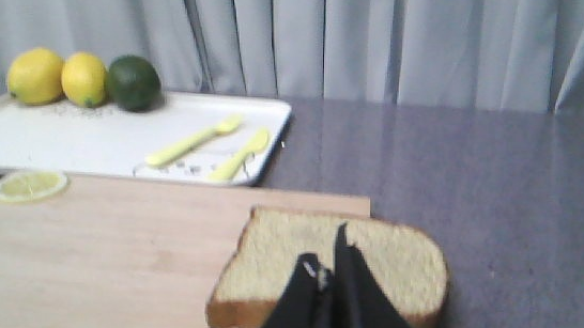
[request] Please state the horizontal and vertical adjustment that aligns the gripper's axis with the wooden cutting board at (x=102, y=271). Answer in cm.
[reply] 15.0cm to the left, 13.1cm down
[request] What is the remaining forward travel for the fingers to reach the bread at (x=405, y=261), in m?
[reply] 0.199m
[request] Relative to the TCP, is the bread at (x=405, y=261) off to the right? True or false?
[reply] true
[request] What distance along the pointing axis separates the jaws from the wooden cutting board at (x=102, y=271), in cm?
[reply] 20.2cm
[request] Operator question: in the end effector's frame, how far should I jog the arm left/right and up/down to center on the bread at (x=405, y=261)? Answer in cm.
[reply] 5.1cm to the right, 12.0cm down
